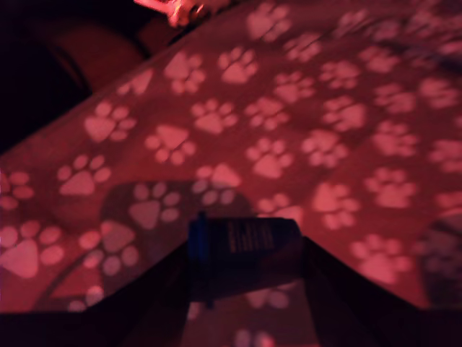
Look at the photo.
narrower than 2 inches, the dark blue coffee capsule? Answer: yes
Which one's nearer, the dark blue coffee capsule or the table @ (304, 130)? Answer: the dark blue coffee capsule
